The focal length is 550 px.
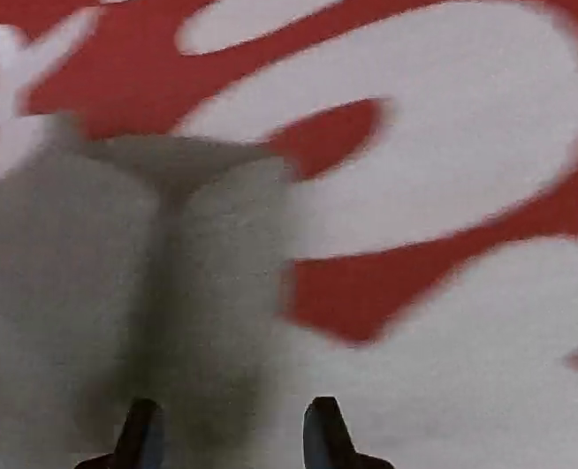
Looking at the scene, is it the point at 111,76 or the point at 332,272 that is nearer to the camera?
the point at 332,272

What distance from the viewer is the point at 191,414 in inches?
6.27

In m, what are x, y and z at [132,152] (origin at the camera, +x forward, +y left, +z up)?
(0.191, 0.056, 0.030)

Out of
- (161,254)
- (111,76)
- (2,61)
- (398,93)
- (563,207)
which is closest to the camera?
(563,207)

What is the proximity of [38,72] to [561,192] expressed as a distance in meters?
0.248

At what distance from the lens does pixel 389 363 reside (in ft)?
0.445

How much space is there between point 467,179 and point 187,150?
9.4cm

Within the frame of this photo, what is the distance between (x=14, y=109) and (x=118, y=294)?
0.534 ft

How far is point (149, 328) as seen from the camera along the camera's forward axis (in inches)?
6.61

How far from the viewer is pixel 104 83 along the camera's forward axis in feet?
0.710

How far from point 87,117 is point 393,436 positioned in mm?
179

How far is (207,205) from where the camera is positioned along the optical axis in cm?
16.8

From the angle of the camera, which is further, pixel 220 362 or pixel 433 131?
pixel 220 362

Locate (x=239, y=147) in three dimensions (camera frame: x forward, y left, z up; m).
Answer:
(0.169, 0.015, 0.027)

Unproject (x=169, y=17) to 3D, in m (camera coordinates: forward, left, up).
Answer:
(0.195, 0.044, 0.084)

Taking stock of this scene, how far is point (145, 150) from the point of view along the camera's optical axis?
18.8 centimetres

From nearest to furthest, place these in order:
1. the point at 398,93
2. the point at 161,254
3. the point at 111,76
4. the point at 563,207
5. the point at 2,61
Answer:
the point at 563,207 → the point at 398,93 → the point at 161,254 → the point at 111,76 → the point at 2,61

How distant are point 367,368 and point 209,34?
0.122 meters

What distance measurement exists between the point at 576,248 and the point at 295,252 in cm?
7.7

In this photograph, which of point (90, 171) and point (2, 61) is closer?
point (90, 171)

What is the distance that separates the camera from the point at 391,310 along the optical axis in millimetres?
137

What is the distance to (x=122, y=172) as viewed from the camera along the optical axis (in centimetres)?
18.4

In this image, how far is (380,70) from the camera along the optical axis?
0.468 feet
